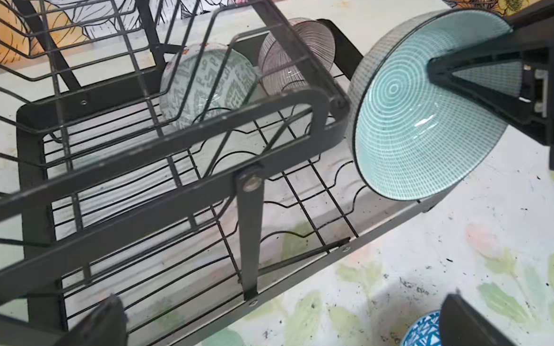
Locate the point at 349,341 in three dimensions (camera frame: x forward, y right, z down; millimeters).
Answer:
(326, 71, 150)

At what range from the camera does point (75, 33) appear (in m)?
0.501

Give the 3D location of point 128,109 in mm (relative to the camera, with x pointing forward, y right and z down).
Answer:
(418, -195, -79)

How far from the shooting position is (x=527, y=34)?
152mm

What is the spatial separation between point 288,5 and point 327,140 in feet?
1.718

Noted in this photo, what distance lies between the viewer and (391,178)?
22.4 cm

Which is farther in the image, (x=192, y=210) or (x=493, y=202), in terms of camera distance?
(x=493, y=202)

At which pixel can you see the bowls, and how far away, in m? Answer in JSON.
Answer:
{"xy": [407, 135], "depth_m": 0.227}

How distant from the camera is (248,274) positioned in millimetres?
228

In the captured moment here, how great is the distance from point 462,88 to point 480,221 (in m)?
0.253

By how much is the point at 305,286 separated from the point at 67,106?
32.9 centimetres

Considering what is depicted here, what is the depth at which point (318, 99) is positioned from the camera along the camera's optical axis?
11.0 cm

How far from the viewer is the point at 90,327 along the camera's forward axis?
84mm

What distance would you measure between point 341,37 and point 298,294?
12.68 inches

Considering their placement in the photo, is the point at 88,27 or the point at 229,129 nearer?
the point at 229,129

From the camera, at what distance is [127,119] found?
0.414 metres

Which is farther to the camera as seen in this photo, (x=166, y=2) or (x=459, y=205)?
(x=166, y=2)

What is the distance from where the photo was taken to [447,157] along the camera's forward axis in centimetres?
23.1
